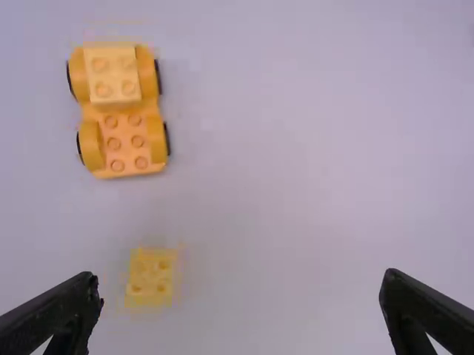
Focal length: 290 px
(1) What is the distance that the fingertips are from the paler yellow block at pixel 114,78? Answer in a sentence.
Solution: The paler yellow block at pixel 114,78 is located 160 millimeters from the end effector's fingertips.
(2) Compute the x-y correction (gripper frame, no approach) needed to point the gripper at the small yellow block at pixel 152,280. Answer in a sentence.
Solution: The gripper should go 63 millimeters to the left and 83 millimeters down.
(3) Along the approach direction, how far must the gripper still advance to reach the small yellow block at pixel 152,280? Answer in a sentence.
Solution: The forward distance from the fingertips along the tool axis to the small yellow block at pixel 152,280 is 85 millimeters.
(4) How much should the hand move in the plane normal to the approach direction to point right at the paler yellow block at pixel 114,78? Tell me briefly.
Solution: It's 82 millimeters to the left and 51 millimeters up.
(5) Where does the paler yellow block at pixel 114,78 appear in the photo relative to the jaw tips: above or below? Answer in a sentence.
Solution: In the photo, the paler yellow block at pixel 114,78 is above the jaw tips.
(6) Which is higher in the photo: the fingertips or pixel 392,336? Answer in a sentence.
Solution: In the photo, the fingertips appear higher than pixel 392,336.
